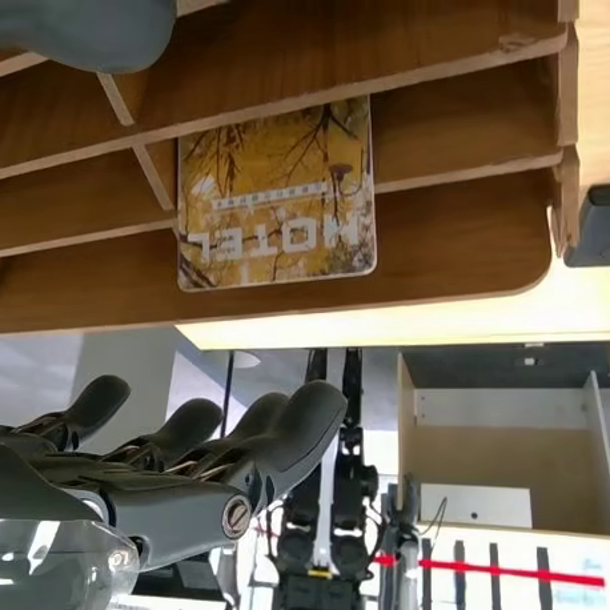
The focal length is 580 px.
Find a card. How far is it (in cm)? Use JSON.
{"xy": [277, 193], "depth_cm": 14.2}
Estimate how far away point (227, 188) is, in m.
0.148
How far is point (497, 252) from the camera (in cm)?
14.3
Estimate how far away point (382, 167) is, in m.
0.136
